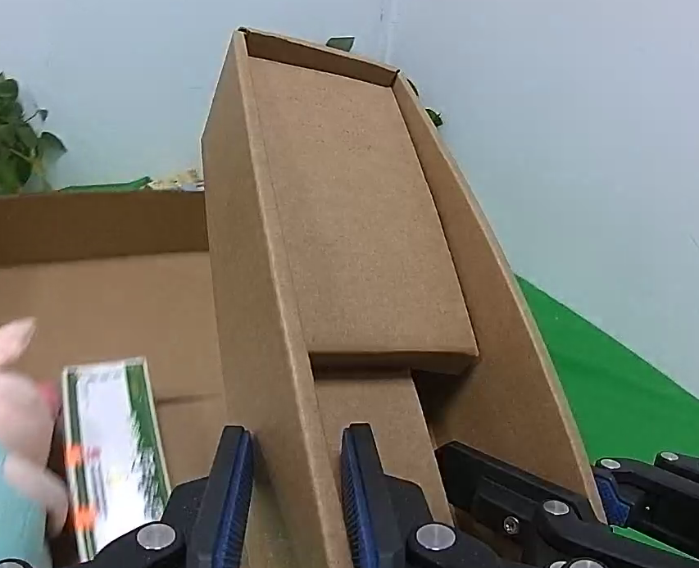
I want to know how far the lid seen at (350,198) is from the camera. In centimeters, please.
18.9 centimeters
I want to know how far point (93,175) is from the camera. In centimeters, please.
106.8 centimeters
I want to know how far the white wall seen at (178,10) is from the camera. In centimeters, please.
97.2 centimeters
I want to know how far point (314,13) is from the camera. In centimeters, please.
111.3 centimeters
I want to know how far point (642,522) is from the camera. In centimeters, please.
12.9 centimeters
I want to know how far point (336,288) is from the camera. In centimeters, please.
16.5 centimeters
